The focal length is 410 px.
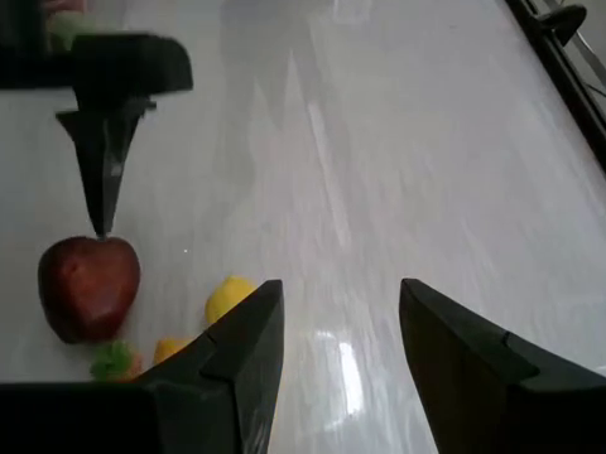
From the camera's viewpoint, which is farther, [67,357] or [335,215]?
[335,215]

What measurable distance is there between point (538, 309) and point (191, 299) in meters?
0.30

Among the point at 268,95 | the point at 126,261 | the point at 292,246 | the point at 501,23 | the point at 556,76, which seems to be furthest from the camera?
the point at 501,23

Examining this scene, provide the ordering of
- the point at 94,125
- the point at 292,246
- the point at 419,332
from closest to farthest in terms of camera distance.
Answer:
the point at 419,332
the point at 94,125
the point at 292,246

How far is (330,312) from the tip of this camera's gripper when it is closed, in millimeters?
240

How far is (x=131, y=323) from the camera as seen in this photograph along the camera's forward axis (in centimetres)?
32.3

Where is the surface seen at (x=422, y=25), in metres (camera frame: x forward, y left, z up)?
(0.556, -0.161, 0.272)

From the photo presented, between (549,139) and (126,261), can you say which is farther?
(549,139)

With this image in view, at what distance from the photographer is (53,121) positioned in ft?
1.36

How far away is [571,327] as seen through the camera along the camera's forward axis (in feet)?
1.16

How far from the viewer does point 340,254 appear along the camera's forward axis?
371 mm

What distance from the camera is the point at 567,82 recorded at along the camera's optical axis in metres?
0.51

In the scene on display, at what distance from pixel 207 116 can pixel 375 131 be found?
0.18 meters

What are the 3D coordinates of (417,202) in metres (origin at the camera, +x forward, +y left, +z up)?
(0.407, -0.113, 0.024)

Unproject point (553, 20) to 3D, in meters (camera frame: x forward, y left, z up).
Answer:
(0.550, -0.338, 0.278)

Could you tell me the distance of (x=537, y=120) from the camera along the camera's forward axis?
18.97 inches

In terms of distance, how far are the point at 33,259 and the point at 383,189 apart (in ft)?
1.04

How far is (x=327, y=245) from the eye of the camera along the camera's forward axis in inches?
14.74

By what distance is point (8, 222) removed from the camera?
356 millimetres

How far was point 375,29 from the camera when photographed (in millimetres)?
541

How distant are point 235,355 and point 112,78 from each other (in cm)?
17.2

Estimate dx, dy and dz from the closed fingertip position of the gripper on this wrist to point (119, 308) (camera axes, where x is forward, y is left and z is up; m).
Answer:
(0.168, 0.135, -0.035)

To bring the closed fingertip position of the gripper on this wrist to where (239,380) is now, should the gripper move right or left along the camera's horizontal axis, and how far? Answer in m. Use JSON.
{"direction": "left", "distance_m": 0.021}

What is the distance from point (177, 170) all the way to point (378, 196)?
7.74 inches

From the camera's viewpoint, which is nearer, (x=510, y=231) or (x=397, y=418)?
(x=397, y=418)

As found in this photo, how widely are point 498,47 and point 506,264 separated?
328 millimetres

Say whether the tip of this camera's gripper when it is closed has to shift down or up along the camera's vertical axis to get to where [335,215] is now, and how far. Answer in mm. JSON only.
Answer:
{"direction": "up", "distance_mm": 31}
